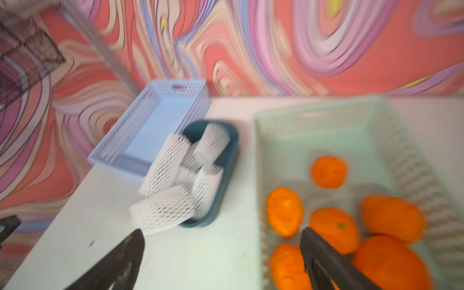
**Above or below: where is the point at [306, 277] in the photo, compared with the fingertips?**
In the photo, the point at [306, 277] is below the fingertips.

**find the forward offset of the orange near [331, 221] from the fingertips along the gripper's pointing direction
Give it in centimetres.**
Approximately 10.9 cm.

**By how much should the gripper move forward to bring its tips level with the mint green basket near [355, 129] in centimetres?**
About 29.0 cm along the axis.

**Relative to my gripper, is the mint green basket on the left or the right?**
Right, I think.

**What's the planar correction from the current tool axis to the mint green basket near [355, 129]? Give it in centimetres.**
Move 30.1 cm right and 5.0 cm down.

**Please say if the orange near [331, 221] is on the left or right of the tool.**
Right, judging by the image.

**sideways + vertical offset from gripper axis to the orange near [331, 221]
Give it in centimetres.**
The gripper should go 16.0 cm right and 11.8 cm down.

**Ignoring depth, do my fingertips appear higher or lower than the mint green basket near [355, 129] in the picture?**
The fingertips are lower in the picture.

